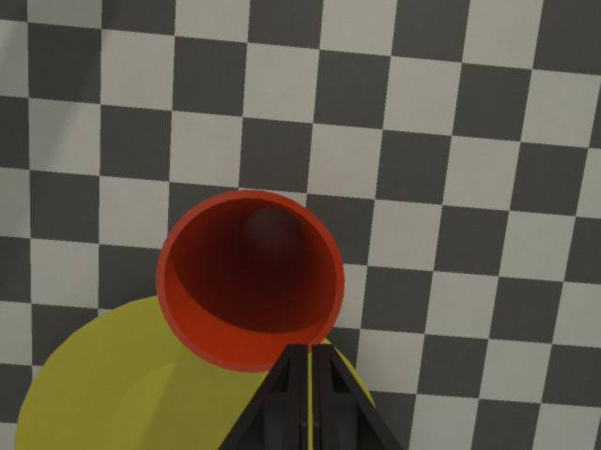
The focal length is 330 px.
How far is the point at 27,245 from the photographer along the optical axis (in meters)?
0.232

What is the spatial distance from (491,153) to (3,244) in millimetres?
346

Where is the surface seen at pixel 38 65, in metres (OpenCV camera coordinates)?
(-0.173, -0.106, 0.218)

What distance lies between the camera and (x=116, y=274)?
0.236 meters

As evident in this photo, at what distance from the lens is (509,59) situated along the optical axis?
8.67 inches

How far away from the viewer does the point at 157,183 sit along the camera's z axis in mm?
228

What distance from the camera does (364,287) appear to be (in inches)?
9.38

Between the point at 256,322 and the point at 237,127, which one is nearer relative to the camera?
the point at 256,322

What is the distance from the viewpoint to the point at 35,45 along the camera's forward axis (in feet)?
0.710

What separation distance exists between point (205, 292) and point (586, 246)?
10.33 inches

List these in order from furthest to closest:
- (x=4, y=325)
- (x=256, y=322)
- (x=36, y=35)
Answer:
(x=4, y=325) → (x=36, y=35) → (x=256, y=322)

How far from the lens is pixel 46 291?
23.7 centimetres

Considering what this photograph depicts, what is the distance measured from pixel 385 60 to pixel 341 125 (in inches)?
2.00

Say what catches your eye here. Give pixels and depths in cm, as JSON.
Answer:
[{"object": "cup", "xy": [249, 279], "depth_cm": 20.2}]

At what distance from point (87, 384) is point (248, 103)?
0.743 ft

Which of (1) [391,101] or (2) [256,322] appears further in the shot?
(1) [391,101]

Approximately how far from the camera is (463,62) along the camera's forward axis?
0.722 feet

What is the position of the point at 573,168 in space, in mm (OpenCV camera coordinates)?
(189, -39, 229)
